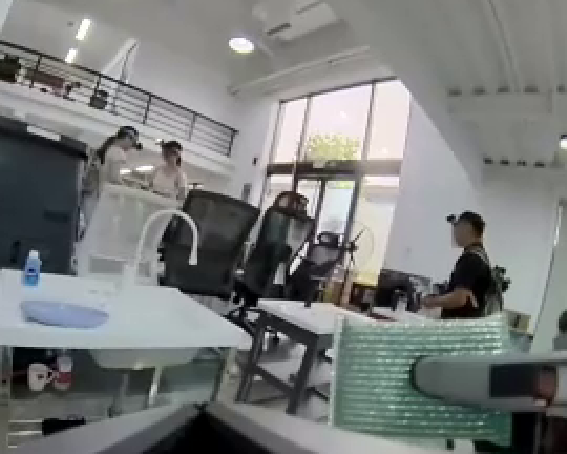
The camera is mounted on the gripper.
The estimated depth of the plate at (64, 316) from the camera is 0.66 metres.
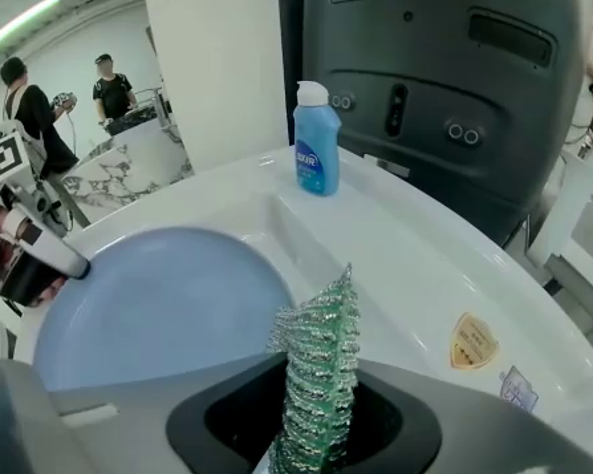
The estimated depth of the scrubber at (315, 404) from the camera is 0.06 metres.
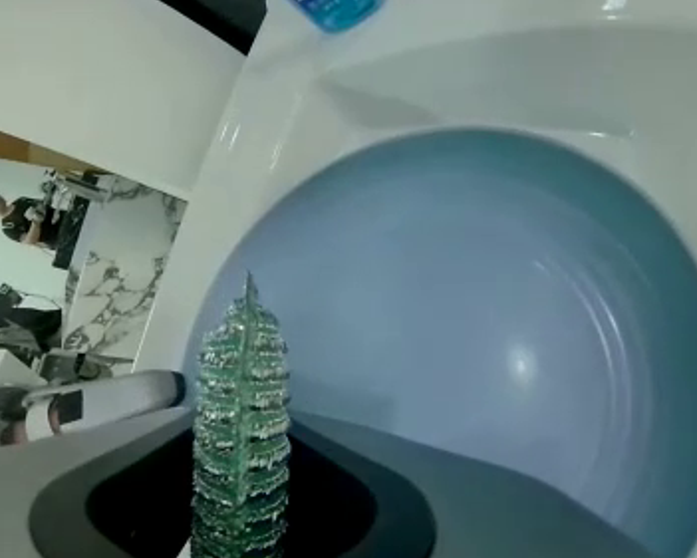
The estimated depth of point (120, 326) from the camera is 0.60 metres.
